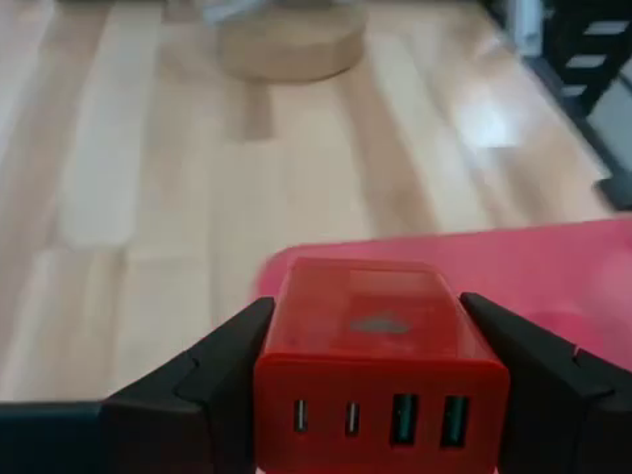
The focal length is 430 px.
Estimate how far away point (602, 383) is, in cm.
6.3
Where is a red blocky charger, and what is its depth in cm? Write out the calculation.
Position in the image: (381, 345)
Edges: (256, 365), (502, 365)
Size in the image = 502 - 256 = 246 px
Real size ~ 4.1 cm
Distance from the camera = focal length * real size / size in the image = 430 * 4.1 / 246 = 7.2 cm
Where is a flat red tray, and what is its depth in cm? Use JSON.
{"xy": [593, 296], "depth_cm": 22.0}
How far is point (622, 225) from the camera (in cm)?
18.1
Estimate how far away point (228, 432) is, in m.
0.069
